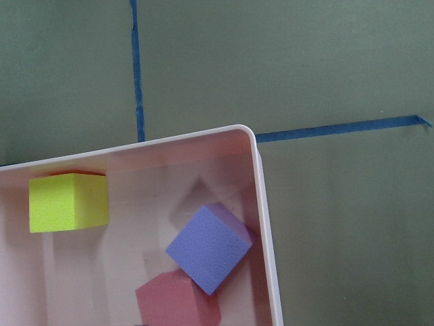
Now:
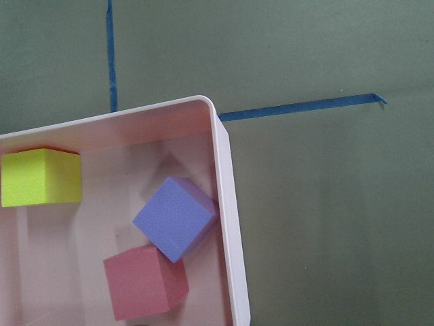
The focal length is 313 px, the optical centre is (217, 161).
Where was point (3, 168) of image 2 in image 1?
[31, 192]
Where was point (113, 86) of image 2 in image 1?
[140, 105]
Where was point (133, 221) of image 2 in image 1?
[167, 251]
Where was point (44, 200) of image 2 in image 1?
[73, 227]
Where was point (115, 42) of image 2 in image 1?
[141, 60]
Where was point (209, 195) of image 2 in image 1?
[241, 221]
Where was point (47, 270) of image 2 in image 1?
[73, 294]
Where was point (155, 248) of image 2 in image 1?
[190, 280]
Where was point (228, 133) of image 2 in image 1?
[261, 156]
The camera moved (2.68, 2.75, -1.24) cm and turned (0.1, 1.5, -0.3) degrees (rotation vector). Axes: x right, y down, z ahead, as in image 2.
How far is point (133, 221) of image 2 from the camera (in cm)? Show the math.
Same point in image 1: (167, 251)
Lens distortion: small
With the camera's turn undone = (167, 251) rotated by (-0.1, -1.5, 0.3) degrees = (158, 252)
Parallax in y = 252 − 221 = 31 px
Pixels from centre = 252 − 161 = 91 px
Depth = (focal length × move down − pixels from centre × move ahead) / parallax = (313 × 2.75 − 91 × (-1.24)) / 31 = (860.75 − (-112.84)) / 31 = 973.59 / 31 = 31.4 cm
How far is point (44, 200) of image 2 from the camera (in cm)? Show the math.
Same point in image 1: (73, 227)
Lens distortion: small
With the camera's turn undone = (73, 227) rotated by (-0.1, -1.5, 0.3) degrees = (63, 228)
Parallax in y = 228 − 200 = 28 px
Pixels from centre = 228 − 161 = 67 px
Depth = (focal length × move down − pixels from centre × move ahead) / parallax = (313 × 2.75 − 67 × (-1.24)) / 28 = (860.75 − (-83.08)) / 28 = 943.83 / 28 = 33.7 cm
